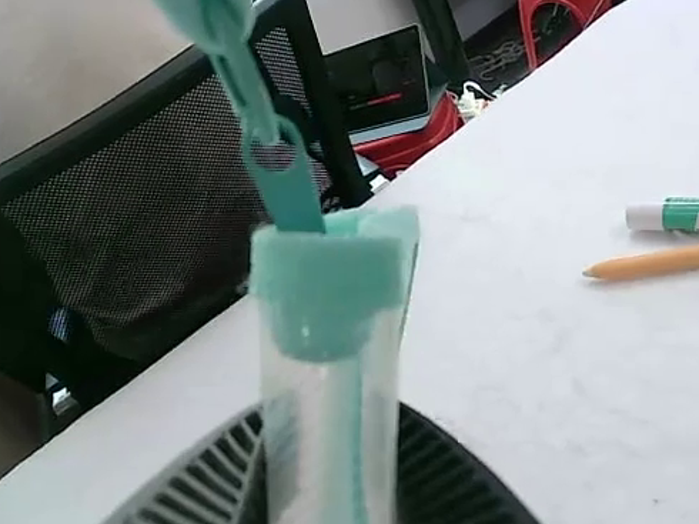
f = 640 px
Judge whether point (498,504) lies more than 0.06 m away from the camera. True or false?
True.
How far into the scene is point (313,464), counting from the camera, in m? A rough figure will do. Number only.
0.13
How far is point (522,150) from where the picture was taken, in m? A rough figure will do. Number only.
0.50
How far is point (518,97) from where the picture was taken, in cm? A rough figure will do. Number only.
56
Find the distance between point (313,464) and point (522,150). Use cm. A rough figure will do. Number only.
41
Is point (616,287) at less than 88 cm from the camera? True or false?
True.
